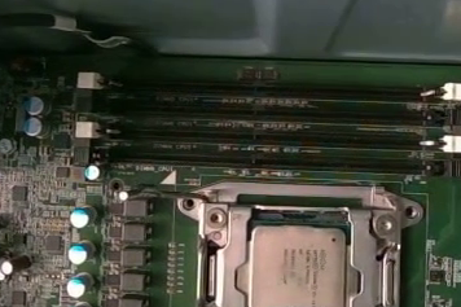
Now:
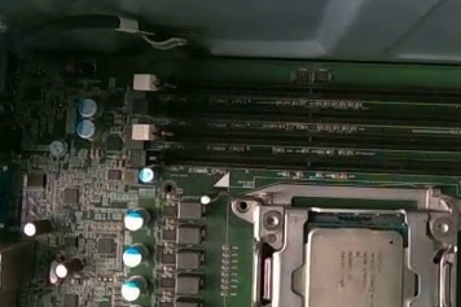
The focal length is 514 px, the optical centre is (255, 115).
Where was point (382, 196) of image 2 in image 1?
[326, 193]
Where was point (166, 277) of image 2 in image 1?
[112, 275]
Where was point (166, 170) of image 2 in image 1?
[113, 167]
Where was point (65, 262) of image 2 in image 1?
[13, 259]
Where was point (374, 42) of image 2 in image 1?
[309, 39]
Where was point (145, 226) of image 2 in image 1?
[92, 223]
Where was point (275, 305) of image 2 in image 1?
[219, 302]
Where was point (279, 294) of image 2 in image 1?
[222, 291]
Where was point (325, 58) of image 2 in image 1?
[271, 57]
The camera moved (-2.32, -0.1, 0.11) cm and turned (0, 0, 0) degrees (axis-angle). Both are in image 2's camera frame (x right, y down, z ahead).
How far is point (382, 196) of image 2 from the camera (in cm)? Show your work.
Same point in image 1: (326, 193)
Lens distortion: small
With the camera's turn undone = (326, 193) rotated by (0, 0, 0) degrees = (326, 193)
Disparity in x = 326 - 382 = -56 px
Pixels from centre = 326 - 255 = 71 px
Depth = (focal length · move right - pixels from centre · move ahead) / disparity = (514 · (-2.32) - 71 · 0.11) / (-56) = (-1192.48 - 7.81) / (-56) = -1200.29 / (-56) = 21.4 cm
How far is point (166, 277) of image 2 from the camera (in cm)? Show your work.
Same point in image 1: (112, 275)
Lens distortion: small
With the camera's turn undone = (112, 275) rotated by (0, 0, 0) degrees = (112, 275)
Disparity in x = 112 - 166 = -54 px
Pixels from centre = 112 - 255 = -143 px
Depth = (focal length · move right - pixels from centre · move ahead) / disparity = (514 · (-2.32) - (-143) · 0.11) / (-54) = (-1192.48 - (-15.73)) / (-54) = -1176.75 / (-54) = 21.8 cm
